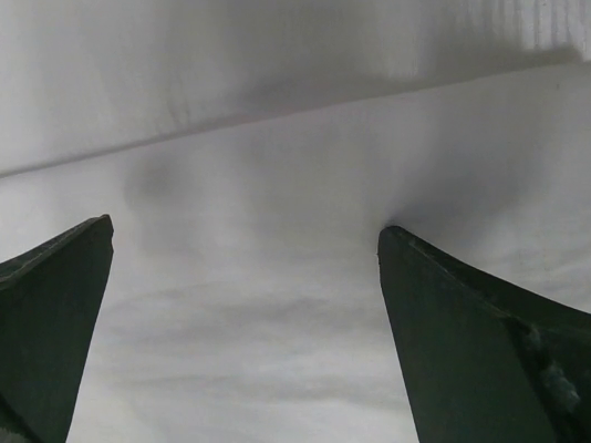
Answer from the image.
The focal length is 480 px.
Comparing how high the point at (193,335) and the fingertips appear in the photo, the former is lower.
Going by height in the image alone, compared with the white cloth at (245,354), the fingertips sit higher.
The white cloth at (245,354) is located 68 millimetres from the end effector's fingertips.
